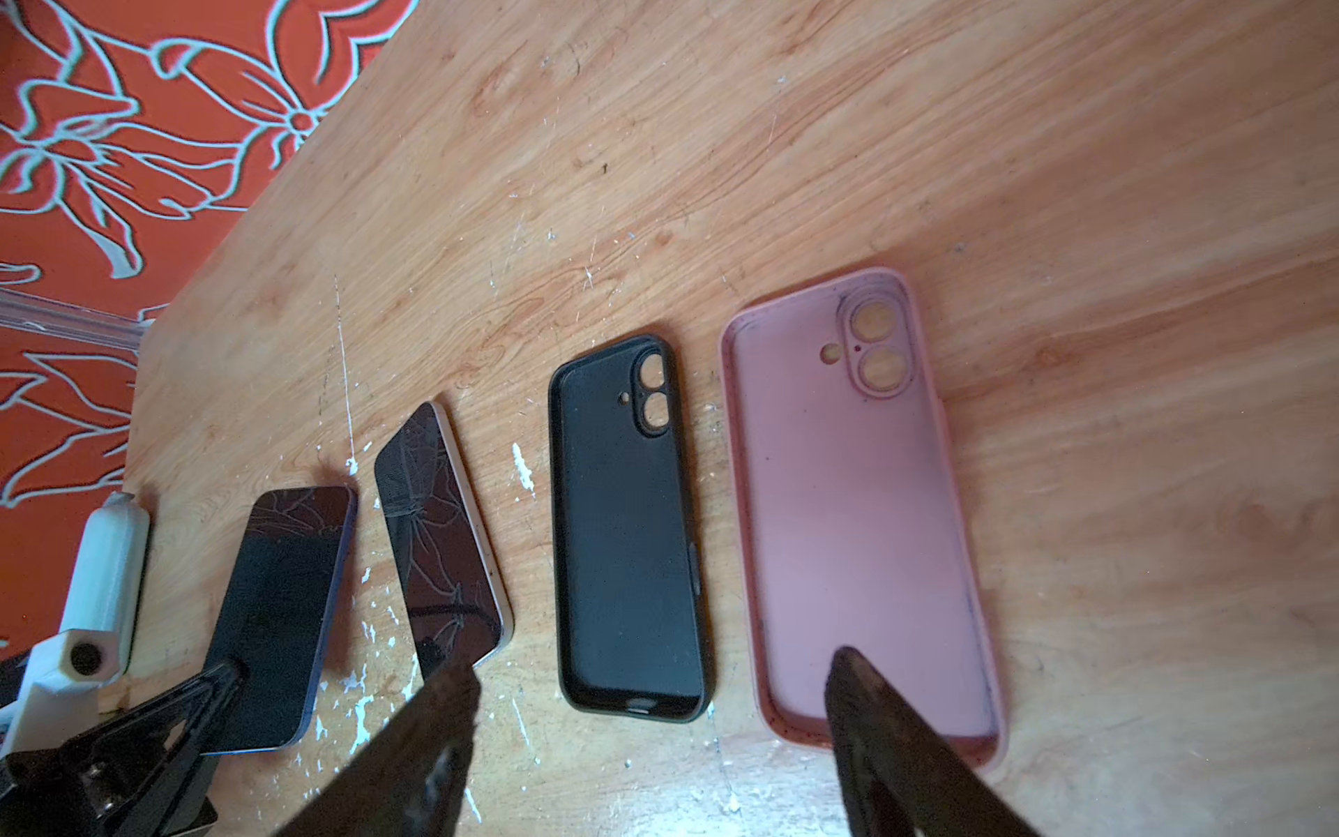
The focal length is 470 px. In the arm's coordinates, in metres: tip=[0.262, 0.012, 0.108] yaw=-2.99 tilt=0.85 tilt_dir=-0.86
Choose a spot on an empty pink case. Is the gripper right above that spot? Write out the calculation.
Empty pink case: at (856, 508)
Where the gripper would land: (788, 608)
Error right in the image ≈ 0.026 m
Error up in the image ≈ 0.033 m
Image right, in the arm's axes = (cos(yaw), sin(yaw)) = (cos(-2.99), sin(-2.99)) = (-0.989, -0.151)
Image up, in the arm's axes = (-sin(yaw), cos(yaw)) = (0.151, -0.989)
Move = error right × image right + error up × image up = 0.026 × (-0.989, -0.151) + 0.033 × (0.151, -0.989) = (-0.021, -0.037) m
New position = tip + move = (0.262, 0.012) + (-0.021, -0.037) = (0.241, -0.025) m
Distance to move = √((-0.021)² + (-0.037)²) = 0.043 m
Lined up (within 0.02 m)? 0.043 ≥ 0.02, so no
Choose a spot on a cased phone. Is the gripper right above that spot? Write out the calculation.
Cased phone: at (291, 579)
Where the gripper would land: (788, 608)
Error right in the image ≈ -0.339 m
Error up in the image ≈ -0.009 m (measured parallel to the ground, though from here the point appears above the landing spot)
Image right, in the arm's axes = (cos(yaw), sin(yaw)) = (cos(-2.99), sin(-2.99)) = (-0.989, -0.151)
Image up, in the arm's axes = (-sin(yaw), cos(yaw)) = (0.151, -0.989)
Move = error right × image right + error up × image up = -0.339 × (-0.989, -0.151) + (-0.009) × (0.151, -0.989) = (0.334, 0.060) m
New position = tip + move = (0.262, 0.012) + (0.334, 0.060) = (0.596, 0.072) m
Distance to move = √(0.334² + 0.060²) = 0.339 m
Lined up (within 0.02 m)? 0.339 ≥ 0.02, so no
